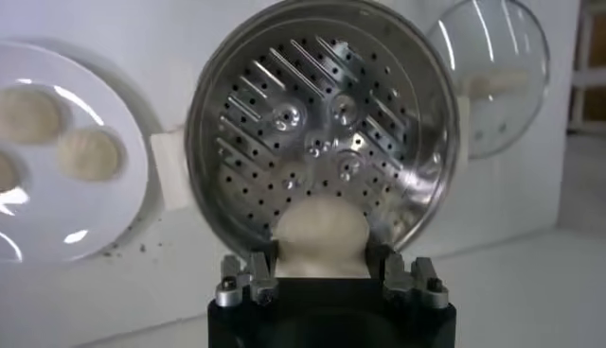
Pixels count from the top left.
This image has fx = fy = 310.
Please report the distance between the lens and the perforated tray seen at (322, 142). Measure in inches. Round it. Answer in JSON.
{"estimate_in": 14}
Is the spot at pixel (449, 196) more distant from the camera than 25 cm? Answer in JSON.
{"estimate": true}
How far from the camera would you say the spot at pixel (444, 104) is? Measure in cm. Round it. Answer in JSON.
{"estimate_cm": 33}
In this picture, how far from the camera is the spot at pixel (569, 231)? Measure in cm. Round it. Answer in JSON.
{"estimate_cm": 70}
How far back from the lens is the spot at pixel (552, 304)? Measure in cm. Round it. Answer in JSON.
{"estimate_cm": 50}
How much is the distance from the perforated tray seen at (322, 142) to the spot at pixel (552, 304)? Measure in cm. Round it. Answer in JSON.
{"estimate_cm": 48}
